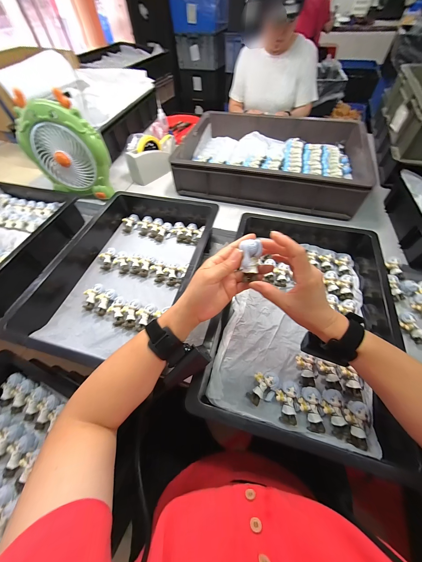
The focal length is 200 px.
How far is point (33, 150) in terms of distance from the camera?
1.863 ft

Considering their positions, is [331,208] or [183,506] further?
[331,208]

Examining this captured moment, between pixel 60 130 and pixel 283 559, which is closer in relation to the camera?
pixel 283 559

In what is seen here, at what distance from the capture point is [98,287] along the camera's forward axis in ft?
1.498

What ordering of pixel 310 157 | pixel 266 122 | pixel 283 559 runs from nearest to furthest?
pixel 283 559 < pixel 310 157 < pixel 266 122

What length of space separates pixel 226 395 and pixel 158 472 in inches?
9.29

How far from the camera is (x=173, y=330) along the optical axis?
0.875 ft

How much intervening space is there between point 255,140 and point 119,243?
2.032 ft

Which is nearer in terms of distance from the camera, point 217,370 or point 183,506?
point 183,506

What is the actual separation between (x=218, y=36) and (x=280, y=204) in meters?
1.697

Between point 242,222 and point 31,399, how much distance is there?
59.1cm

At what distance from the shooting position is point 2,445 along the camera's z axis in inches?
15.15

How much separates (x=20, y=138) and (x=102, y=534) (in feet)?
2.695

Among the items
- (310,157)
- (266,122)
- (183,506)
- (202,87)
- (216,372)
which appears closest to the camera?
(183,506)

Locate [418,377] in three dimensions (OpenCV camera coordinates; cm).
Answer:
(23.6, 11.0, 23.2)

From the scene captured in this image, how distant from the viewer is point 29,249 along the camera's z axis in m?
0.468

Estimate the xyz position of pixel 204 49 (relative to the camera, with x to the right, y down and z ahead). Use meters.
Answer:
(-0.049, -1.664, 1.464)

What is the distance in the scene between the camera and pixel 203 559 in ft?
0.582

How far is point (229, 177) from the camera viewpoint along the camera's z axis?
59.2 cm

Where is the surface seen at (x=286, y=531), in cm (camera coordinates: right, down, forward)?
(7.3, 24.0, 19.5)

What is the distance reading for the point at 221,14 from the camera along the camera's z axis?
134.3 centimetres

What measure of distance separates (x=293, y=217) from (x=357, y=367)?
1.556 feet

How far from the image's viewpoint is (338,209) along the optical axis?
1.807 ft
